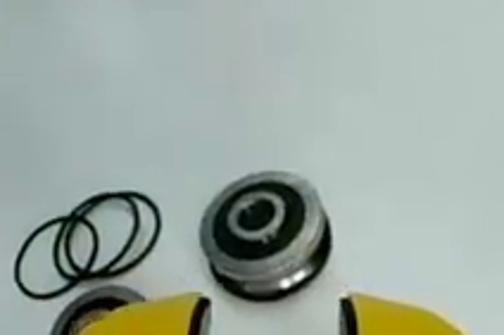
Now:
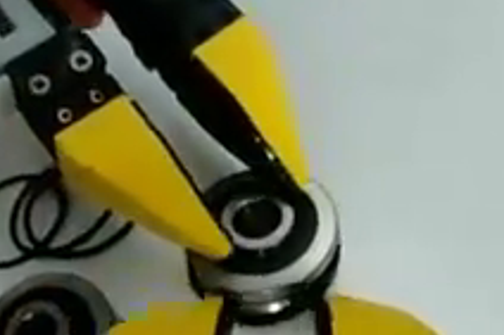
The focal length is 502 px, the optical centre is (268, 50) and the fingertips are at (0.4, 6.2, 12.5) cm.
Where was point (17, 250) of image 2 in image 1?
[64, 279]
